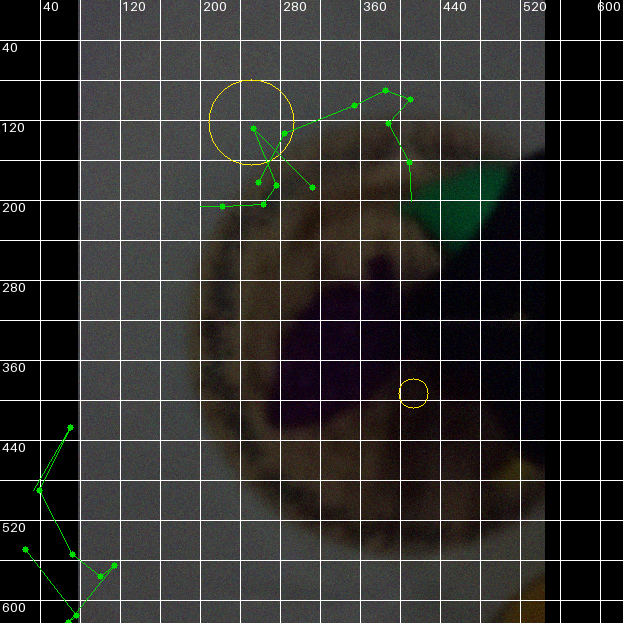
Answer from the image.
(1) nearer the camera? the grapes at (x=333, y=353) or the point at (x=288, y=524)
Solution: grapes at (x=333, y=353)
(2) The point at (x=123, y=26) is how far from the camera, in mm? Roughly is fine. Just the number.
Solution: 367
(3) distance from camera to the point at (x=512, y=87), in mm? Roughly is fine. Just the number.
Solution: 324
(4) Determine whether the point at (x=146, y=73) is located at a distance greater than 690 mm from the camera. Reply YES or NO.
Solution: NO
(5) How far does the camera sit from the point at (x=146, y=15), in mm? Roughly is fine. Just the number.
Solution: 363
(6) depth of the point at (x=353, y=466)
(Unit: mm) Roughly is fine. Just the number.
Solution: 347
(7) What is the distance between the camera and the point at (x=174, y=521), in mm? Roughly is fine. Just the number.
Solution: 372
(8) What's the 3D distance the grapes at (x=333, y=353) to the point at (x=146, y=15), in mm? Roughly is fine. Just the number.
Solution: 349
